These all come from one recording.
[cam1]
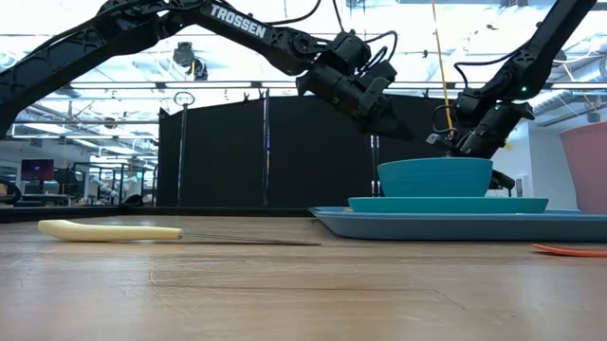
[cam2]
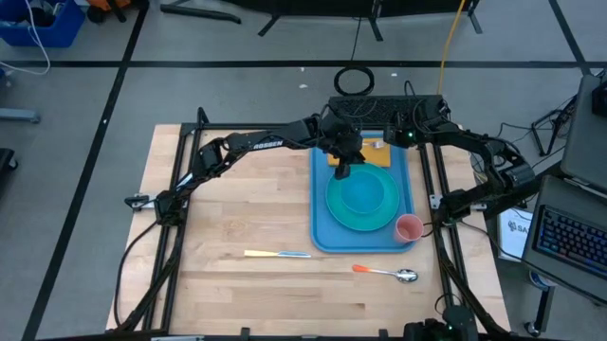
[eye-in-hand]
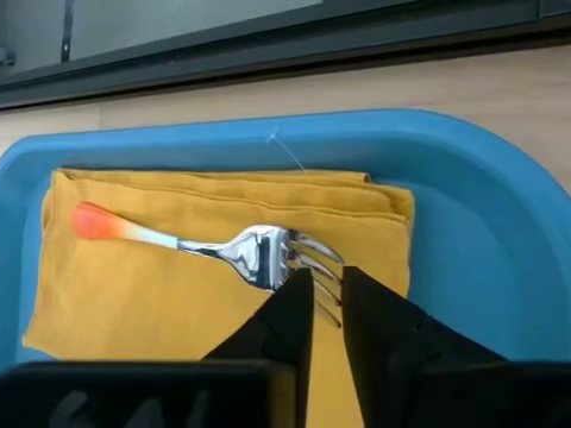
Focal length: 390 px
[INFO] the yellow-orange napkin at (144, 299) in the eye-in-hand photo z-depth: 19.0 cm
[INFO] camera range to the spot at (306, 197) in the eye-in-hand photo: 14.5 cm
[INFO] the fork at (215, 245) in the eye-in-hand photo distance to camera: 16.8 cm
